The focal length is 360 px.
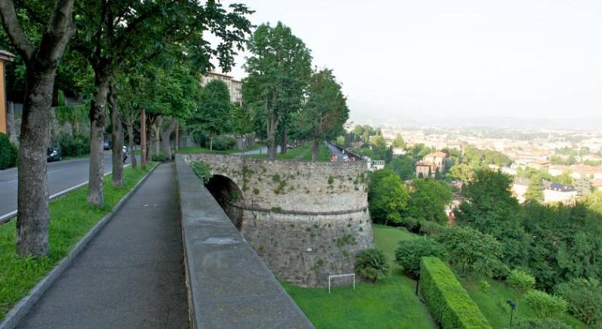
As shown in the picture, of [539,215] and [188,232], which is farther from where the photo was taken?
[539,215]

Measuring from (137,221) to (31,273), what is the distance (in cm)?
429

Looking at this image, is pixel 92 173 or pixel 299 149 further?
pixel 299 149

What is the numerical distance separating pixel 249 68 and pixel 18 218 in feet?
86.2

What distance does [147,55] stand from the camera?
10586 mm

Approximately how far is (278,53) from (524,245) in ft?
89.4

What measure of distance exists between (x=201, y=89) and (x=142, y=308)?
113ft

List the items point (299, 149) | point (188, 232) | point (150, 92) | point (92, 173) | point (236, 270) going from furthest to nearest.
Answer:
point (299, 149), point (150, 92), point (92, 173), point (188, 232), point (236, 270)

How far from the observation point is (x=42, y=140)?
221 inches

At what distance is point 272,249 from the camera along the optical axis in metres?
22.4

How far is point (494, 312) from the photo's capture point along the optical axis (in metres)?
19.7

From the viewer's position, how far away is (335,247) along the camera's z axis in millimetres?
22797

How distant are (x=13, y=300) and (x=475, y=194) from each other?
36450 mm

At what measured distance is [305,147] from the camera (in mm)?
70875

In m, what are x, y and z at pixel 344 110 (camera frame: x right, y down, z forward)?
(5.22, -6.49, 43.28)

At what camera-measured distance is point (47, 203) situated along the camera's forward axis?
19.1ft

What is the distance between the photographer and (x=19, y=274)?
4.80 metres

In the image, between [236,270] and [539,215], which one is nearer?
[236,270]

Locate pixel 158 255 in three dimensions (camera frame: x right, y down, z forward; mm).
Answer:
(-2560, 1628, 6441)

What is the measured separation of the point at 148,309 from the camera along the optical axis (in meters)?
4.30

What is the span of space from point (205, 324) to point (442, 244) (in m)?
25.6

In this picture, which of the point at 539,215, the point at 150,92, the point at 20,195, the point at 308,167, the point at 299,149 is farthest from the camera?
the point at 299,149

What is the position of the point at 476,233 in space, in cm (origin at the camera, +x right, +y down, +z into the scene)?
(1233, 483, 2517)
